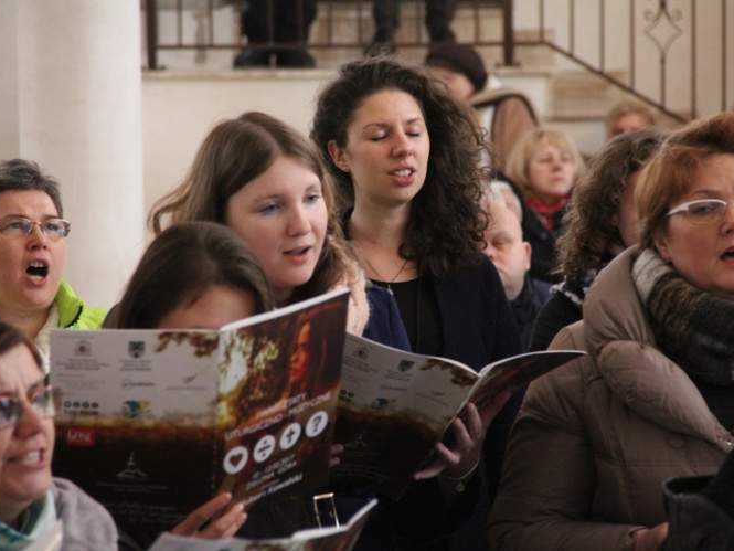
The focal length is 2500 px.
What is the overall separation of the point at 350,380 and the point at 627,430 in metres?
0.86

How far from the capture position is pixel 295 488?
3854 millimetres

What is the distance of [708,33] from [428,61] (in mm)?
7590

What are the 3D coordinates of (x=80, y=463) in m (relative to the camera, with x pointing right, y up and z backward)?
(-0.42, -0.27, -3.63)

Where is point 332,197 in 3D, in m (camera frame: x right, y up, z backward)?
(-0.07, 0.17, -5.42)

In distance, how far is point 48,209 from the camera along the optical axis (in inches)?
244

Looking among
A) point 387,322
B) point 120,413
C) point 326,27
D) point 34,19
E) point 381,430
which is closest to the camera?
point 120,413

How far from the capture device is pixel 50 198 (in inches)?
247

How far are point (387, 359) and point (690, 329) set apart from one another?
1.01m

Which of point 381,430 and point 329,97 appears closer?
point 381,430

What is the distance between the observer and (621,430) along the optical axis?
4.88m

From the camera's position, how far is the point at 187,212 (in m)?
4.88

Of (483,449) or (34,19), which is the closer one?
(483,449)

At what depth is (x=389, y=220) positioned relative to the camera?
20.3 feet

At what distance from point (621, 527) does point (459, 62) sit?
23.2 ft

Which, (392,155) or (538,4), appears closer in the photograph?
(392,155)

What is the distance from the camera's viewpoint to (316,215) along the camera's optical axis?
480cm

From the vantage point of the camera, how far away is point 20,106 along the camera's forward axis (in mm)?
8217

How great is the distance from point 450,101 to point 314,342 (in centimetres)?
285

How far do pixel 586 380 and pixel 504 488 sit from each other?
297 millimetres

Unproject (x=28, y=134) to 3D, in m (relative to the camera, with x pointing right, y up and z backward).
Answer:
(-1.12, 0.47, -8.27)

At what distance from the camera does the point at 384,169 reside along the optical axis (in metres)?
6.06

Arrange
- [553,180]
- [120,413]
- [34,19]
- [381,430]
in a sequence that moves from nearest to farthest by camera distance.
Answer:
[120,413] < [381,430] < [34,19] < [553,180]
